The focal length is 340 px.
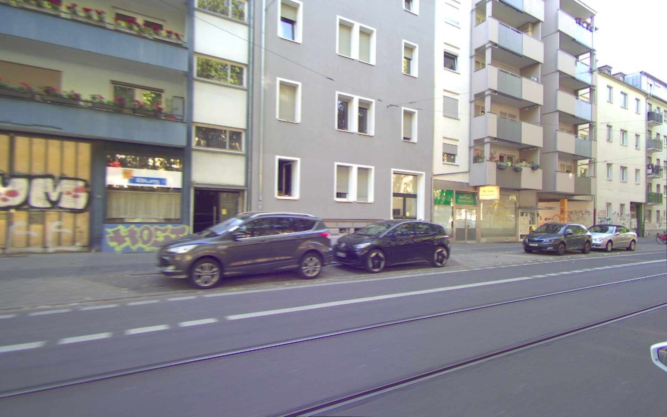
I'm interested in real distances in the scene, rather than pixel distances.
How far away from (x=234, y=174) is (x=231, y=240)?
6.85 m

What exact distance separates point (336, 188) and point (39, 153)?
11.4 metres

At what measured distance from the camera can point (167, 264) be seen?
757 centimetres

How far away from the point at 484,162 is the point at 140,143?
17.9 meters

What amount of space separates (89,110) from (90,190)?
8.56 feet

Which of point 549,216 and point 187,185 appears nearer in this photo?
point 187,185

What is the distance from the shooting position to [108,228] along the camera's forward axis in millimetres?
12112

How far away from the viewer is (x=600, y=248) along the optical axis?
1853 cm

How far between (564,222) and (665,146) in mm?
20051

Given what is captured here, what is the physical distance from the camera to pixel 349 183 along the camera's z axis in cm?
1713

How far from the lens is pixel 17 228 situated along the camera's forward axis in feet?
35.9

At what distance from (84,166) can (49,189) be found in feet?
3.99

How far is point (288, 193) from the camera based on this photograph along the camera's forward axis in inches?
655

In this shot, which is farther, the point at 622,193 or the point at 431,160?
the point at 622,193

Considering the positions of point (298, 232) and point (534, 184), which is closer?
point (298, 232)

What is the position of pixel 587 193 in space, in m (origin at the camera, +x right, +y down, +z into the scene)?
(22.18, -1.50, 30.10)

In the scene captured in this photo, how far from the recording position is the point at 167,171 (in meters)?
13.0

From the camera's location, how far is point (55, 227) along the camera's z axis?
11.4 meters

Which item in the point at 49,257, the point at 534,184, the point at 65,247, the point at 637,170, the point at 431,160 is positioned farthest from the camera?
the point at 637,170

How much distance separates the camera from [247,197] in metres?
14.5

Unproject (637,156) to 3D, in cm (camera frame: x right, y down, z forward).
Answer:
(3083, -539, 3502)

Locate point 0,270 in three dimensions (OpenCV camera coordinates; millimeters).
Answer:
(-8033, 1368, 8183)

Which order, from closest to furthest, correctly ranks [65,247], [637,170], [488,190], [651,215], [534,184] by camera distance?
[65,247] < [488,190] < [534,184] < [637,170] < [651,215]
